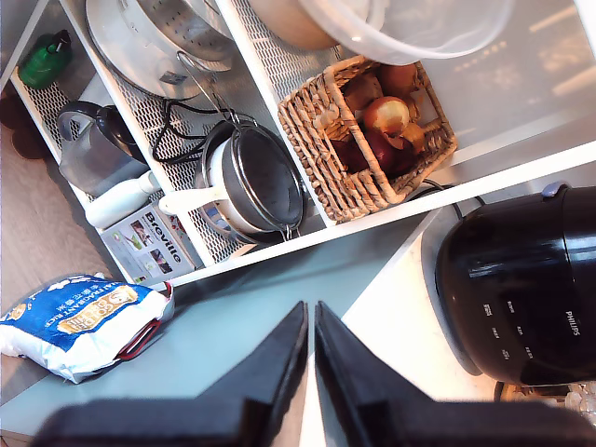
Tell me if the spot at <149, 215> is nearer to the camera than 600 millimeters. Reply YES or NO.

NO.

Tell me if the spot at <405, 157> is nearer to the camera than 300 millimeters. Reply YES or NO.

NO.

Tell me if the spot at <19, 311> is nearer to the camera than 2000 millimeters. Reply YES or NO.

YES.

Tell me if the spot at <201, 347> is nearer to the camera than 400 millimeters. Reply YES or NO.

NO.

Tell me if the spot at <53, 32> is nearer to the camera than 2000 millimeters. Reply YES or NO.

YES.

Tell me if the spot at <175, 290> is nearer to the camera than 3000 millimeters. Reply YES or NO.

YES.

